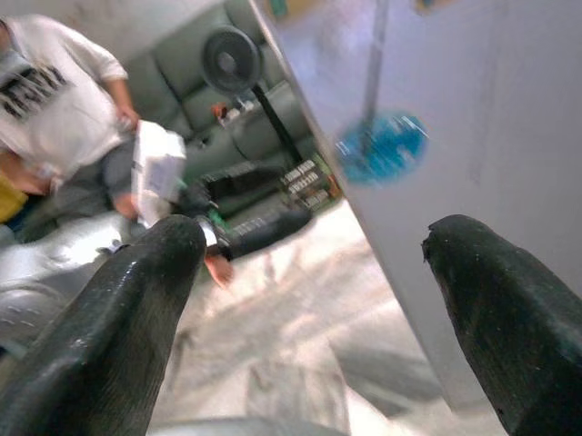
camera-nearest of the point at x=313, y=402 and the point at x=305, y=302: The point at x=313, y=402
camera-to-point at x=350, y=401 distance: 89.4 cm
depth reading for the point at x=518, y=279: 6.7 cm
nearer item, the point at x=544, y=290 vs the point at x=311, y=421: The point at x=544, y=290
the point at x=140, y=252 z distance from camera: 7.4 cm
